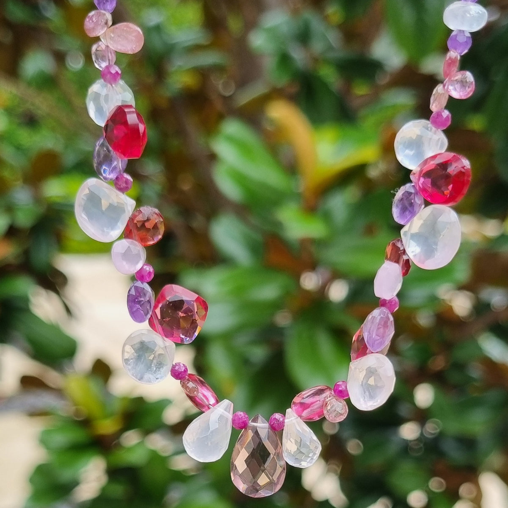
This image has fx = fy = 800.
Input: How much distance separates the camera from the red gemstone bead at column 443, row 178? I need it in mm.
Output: 140 millimeters
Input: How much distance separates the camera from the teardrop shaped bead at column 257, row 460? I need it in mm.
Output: 146 millimeters
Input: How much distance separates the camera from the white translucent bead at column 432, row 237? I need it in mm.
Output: 140 millimeters
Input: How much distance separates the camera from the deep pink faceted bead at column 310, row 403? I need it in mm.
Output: 153 millimeters
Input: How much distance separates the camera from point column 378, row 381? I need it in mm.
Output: 145 millimeters
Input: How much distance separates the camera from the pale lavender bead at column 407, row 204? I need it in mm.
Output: 146 millimeters
